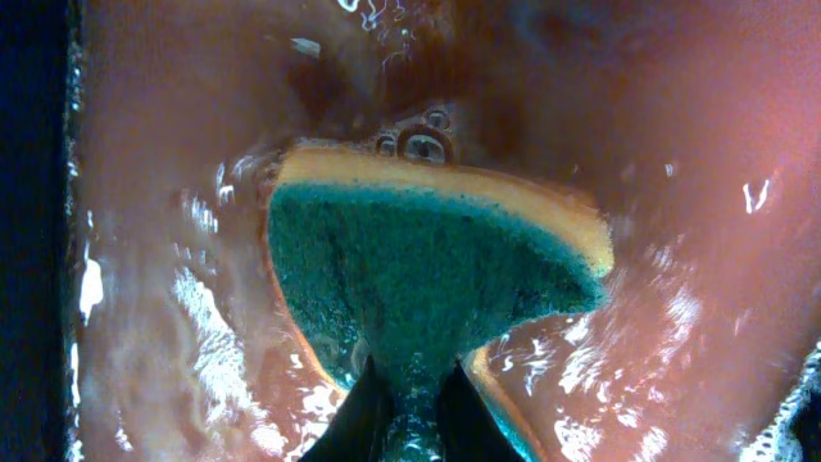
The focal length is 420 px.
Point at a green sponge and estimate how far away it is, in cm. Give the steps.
Pixel: (417, 268)
Edges: (289, 161), (490, 339)
Span in the image = √((490 − 289)² + (339 − 161)²) = 268 px
True span ≈ 5.1 cm
Distance = focal length × true span / span in the image = 420 × 5.1 / 268 = 8.0 cm
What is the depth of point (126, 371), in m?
0.093
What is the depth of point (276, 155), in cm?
7.7
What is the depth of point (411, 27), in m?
0.071
